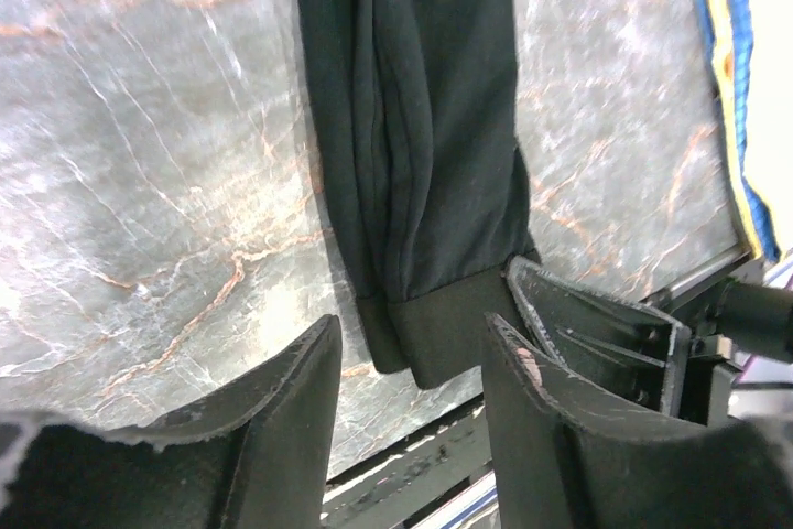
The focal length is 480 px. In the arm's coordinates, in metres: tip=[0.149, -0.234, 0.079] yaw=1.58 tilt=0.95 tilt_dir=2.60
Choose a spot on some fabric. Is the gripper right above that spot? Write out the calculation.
Fabric: at (410, 61)
Where the gripper would land: (319, 295)
Gap right in the picture ≈ 0.032 m
Gap up in the picture ≈ 0.096 m
Picture right, in the arm's axes = (cos(yaw), sin(yaw)) = (cos(1.58), sin(1.58)) = (-0.009, 1.000)
Picture up, in the arm's axes = (-sin(yaw), cos(yaw)) = (-1.000, -0.009)
Move = gap right × picture right + gap up × picture up = 0.032 × (-0.009, 1.000) + 0.096 × (-1.000, -0.009) = (-0.096, 0.031) m
Goal = tip + move = (0.149, -0.234) + (-0.096, 0.031) = (0.053, -0.203) m
Length of the move = √((-0.096)² + 0.031²) = 0.101 m
Lined up (within 0.02 m)? 0.101 ≥ 0.02, so no
